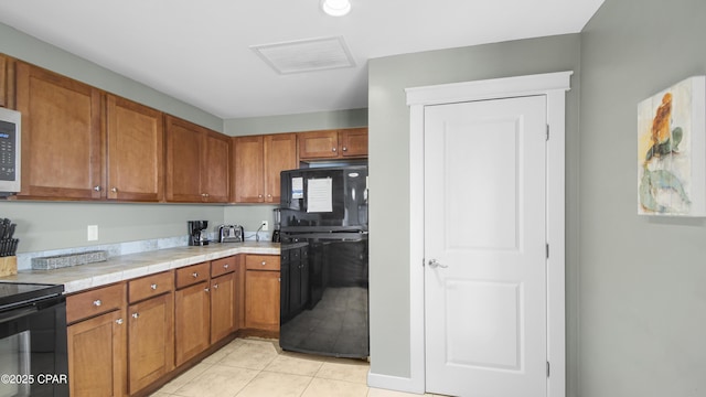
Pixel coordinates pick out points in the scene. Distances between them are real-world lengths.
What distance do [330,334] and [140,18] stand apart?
2541 mm

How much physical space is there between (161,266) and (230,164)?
65.0 inches

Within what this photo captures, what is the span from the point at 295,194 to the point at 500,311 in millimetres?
1823

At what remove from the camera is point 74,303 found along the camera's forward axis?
1656 millimetres

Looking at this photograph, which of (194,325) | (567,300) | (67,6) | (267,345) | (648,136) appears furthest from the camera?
(267,345)

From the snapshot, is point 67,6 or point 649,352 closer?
point 649,352

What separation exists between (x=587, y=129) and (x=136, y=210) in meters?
3.48

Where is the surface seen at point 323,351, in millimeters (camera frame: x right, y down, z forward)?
(-250, 1306, 2617)

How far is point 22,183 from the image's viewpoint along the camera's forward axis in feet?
5.68

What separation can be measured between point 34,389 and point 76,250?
3.72 ft

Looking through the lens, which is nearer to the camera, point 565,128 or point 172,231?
point 565,128

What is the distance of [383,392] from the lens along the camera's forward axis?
85.0 inches

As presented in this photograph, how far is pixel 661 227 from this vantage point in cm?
123

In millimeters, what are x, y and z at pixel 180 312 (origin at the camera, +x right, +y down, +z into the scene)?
(-1350, 893, 2393)

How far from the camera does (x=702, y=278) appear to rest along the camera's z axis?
3.45 feet

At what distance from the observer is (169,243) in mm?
3053

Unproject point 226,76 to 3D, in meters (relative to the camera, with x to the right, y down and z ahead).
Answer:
(-1.04, -1.00, 2.52)

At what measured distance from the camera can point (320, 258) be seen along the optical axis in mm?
2605

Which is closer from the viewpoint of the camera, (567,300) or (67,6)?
(67,6)

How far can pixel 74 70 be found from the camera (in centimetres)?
213

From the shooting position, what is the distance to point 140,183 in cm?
245

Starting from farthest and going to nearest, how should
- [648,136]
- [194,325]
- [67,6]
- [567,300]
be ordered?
[194,325] > [567,300] > [67,6] > [648,136]

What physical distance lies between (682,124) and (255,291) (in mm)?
3193
